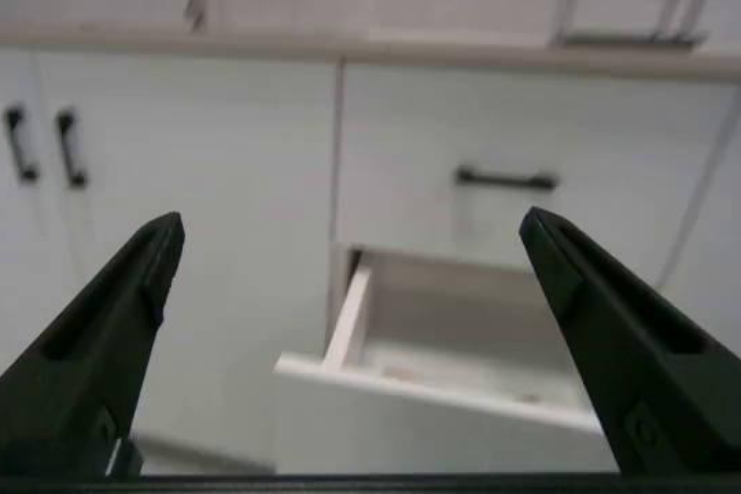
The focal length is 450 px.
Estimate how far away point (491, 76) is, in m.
0.45
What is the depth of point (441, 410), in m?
0.34
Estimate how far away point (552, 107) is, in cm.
45.7
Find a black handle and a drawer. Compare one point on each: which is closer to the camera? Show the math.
Black handle: pixel (15, 115), depth ≈ 57.6 cm
Drawer: pixel (616, 135), depth ≈ 45.5 cm
Comparison: 45.5 < 57.6
Closer to the camera: drawer
